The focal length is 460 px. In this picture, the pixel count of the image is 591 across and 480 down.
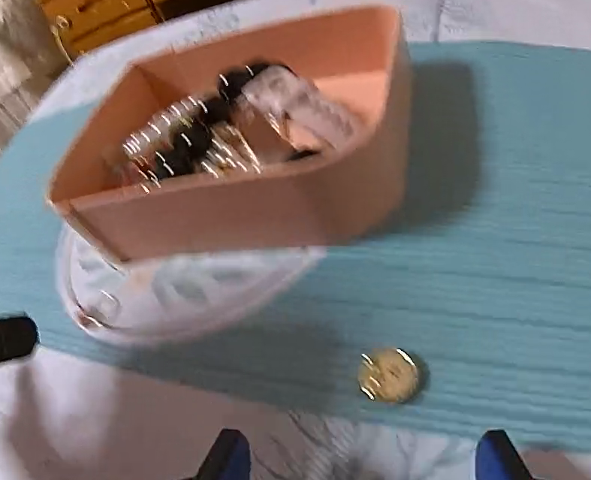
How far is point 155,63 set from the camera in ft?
0.908

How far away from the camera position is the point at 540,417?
11.9 cm

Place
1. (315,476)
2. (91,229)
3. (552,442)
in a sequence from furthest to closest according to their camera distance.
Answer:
(91,229)
(315,476)
(552,442)

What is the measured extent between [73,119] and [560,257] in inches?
16.23

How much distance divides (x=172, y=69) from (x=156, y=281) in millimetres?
146

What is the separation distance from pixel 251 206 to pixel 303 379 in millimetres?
67

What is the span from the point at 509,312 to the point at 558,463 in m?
0.055

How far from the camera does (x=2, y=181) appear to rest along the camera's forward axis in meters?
0.388

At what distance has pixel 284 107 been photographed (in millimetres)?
163

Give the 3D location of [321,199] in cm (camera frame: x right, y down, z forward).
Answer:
(0.9, -1.5, 16.5)

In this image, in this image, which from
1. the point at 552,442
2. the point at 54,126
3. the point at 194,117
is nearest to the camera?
the point at 552,442

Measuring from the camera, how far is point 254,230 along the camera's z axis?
18.8 centimetres

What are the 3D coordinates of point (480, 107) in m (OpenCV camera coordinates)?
(0.089, -0.069, 0.211)

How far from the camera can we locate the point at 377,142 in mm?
157

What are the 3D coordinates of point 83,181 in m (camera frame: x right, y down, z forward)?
(-0.120, -0.037, 0.240)

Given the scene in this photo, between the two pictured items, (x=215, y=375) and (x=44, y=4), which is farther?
(x=44, y=4)

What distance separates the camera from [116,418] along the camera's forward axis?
0.175m

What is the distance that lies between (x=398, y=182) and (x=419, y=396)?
0.281 ft

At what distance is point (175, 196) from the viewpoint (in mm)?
178

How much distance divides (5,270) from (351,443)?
27.8 centimetres

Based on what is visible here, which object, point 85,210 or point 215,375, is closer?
point 215,375

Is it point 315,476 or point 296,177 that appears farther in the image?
point 296,177

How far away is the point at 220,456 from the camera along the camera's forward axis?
0.099 meters
